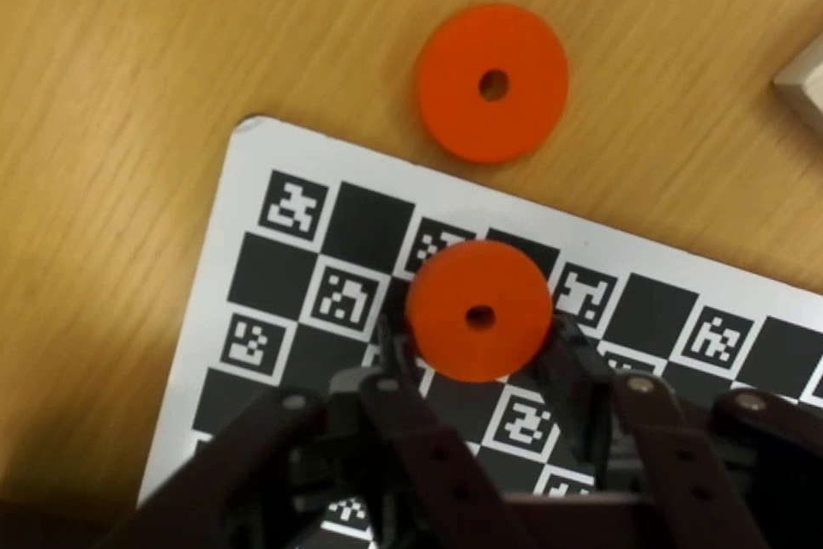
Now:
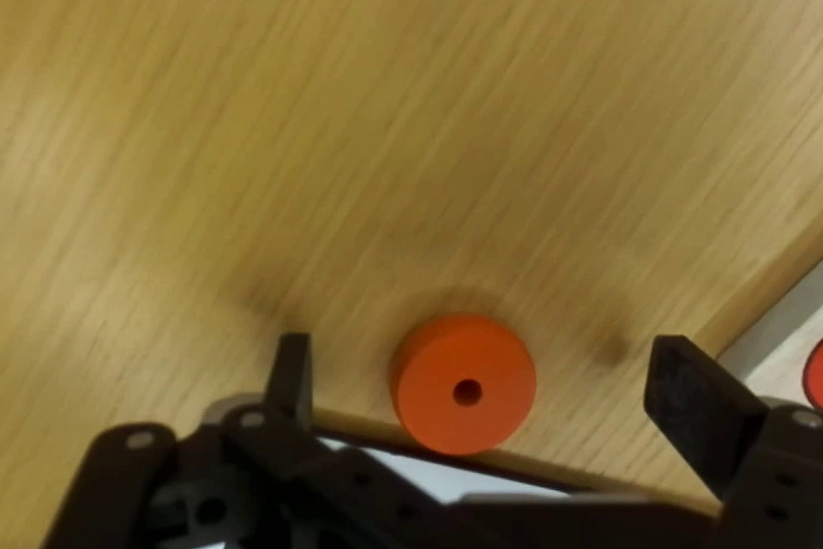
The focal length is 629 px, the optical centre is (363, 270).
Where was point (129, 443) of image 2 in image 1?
on the gripper
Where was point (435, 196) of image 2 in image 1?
out of view
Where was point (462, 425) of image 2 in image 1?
[486, 122]
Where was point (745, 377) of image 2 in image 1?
[803, 78]
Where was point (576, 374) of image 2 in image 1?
[614, 91]
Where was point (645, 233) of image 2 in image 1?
out of view
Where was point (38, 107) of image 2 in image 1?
out of view
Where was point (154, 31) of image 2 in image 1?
out of view
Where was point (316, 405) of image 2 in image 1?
[336, 115]
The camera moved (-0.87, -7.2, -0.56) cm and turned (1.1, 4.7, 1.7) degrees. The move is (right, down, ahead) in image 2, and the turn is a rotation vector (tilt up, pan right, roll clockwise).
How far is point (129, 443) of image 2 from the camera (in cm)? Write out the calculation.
Match in image 1: it moves with the camera, so can't triangulate
Estimated depth ~ 10.5 cm
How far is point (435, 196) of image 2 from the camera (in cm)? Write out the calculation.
Match in image 1: out of view, so can't triangulate
Estimated depth ~ 15.1 cm
